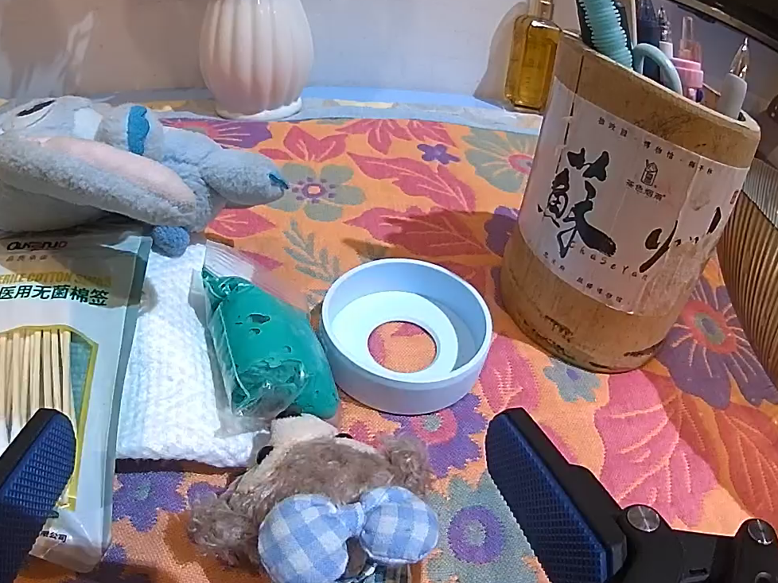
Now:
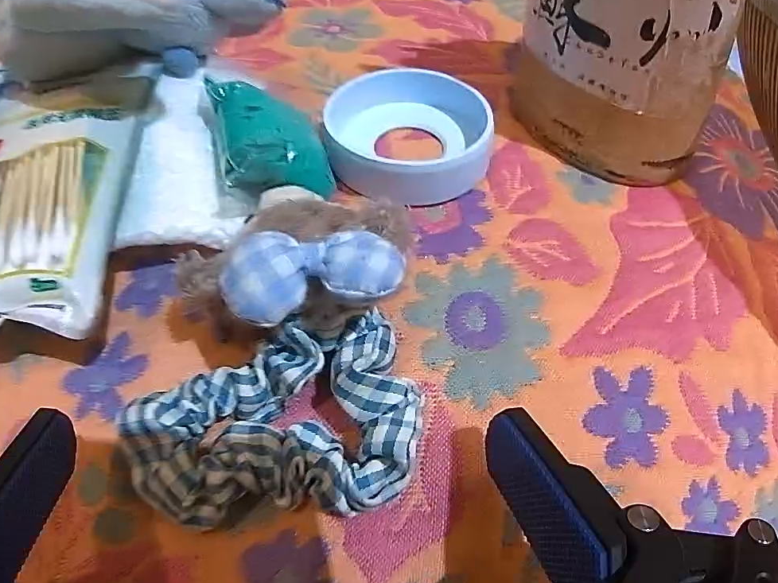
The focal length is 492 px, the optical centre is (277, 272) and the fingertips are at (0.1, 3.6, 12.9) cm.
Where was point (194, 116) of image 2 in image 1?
[187, 308]
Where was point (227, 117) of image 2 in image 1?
[231, 325]
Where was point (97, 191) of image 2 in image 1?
[88, 395]
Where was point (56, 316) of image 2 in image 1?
[58, 548]
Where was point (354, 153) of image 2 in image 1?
[357, 365]
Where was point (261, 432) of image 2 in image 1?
out of view
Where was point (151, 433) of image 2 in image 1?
out of view
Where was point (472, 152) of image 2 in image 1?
[474, 364]
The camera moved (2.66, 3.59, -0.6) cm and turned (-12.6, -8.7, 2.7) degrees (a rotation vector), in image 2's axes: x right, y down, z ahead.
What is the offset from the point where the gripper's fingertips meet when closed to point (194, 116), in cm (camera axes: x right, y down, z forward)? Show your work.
In image 1: (187, 308)
Lens distortion: too large to triangulate
Depth: about 18.3 cm
Right of the camera: about -3.2 cm
Down from the camera: about -6.1 cm
From the fingertips = (right, down, depth) - fingertips = (-3.2, -6.1, 18.3) - (0.1, 3.6, 12.9) = (-3.3, -9.7, 5.4) cm
Would closing now pinch that exact spot? no
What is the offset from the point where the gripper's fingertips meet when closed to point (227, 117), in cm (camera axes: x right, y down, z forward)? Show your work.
In image 1: (231, 325)
Lens distortion: small
With the camera's turn undone = (231, 325) rotated by (12.6, 8.7, -2.7) degrees = (306, 217)
Shift in y = 217 - 117 = 100 px
Pixels from centre = 217 - 272 = -55 px
Depth = (focal length * move down - pixels from centre * move ahead) / shift = (492 * 3.59 - (-55) * (-0.6)) / 100 = (1766.28 - 33) / 100 = 1733.28 / 100 = 17.3 cm
Right of the camera: about -1.8 cm
Down from the camera: about -5.7 cm
From the fingertips = (right, down, depth) - fingertips = (-1.8, -5.7, 17.3) - (0.1, 3.6, 12.9) = (-1.9, -9.3, 4.4) cm
Would closing now pinch that exact spot? no
